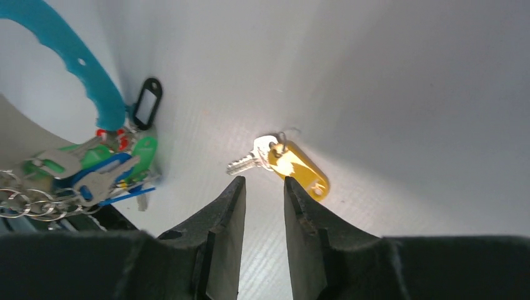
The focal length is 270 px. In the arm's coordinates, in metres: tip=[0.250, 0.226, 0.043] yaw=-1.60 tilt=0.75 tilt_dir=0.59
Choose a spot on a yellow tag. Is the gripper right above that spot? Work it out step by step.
Yellow tag: at (291, 164)
Where the gripper would land: (288, 162)
Error right in the image ≈ 0.002 m
Error up in the image ≈ 0.000 m
Image right, in the arm's axes = (cos(yaw), sin(yaw)) = (cos(-1.60), sin(-1.60)) = (-0.029, -1.000)
Image up, in the arm's axes = (-sin(yaw), cos(yaw)) = (1.000, -0.029)
Move = error right · image right + error up · image up = 0.002 · (-0.029, -1.000) + 0.000 · (1.000, -0.029) = (0.000, -0.002) m
Target = tip + move = (0.250, 0.226) + (0.000, -0.002) = (0.250, 0.224) m
Distance to move = √(0.000² + (-0.002)²) = 0.002 m
Lined up (within 0.02 m)? 0.002 < 0.02, so yes
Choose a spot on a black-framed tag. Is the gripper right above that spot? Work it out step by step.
Black-framed tag: at (146, 107)
Where the gripper would land: (288, 162)
Error right in the image ≈ -0.133 m
Error up in the image ≈ 0.027 m
Image right, in the arm's axes = (cos(yaw), sin(yaw)) = (cos(-1.60), sin(-1.60)) = (-0.029, -1.000)
Image up, in the arm's axes = (-sin(yaw), cos(yaw)) = (1.000, -0.029)
Move = error right · image right + error up · image up = -0.133 · (-0.029, -1.000) + 0.027 · (1.000, -0.029) = (0.031, 0.132) m
Target = tip + move = (0.250, 0.226) + (0.031, 0.132) = (0.281, 0.358) m
Distance to move = √(0.031² + 0.132²) = 0.136 m
Lined up (within 0.02 m)? 0.136 ≥ 0.02, so no
